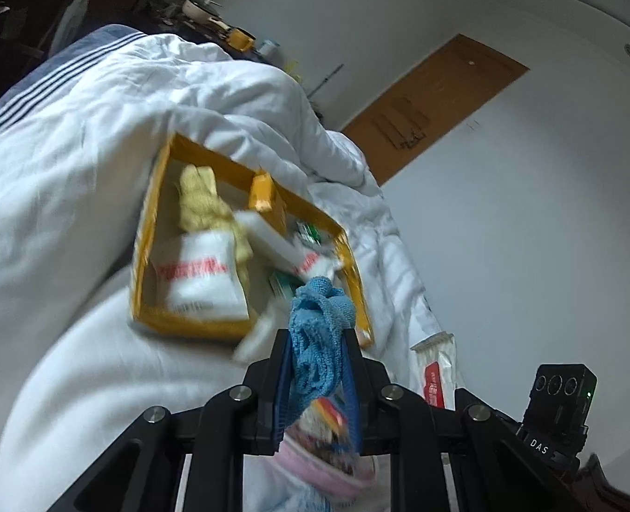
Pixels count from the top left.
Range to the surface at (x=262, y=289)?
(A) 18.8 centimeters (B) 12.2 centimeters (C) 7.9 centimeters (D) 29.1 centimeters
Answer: D
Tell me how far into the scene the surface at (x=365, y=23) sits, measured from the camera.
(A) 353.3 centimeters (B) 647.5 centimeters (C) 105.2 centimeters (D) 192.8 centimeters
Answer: D
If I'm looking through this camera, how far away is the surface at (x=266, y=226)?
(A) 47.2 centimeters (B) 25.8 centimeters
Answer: B
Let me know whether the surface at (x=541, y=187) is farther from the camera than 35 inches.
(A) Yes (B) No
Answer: A
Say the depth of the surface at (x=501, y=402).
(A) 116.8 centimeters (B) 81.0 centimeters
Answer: A
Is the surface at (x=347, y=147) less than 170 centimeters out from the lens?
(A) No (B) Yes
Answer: B
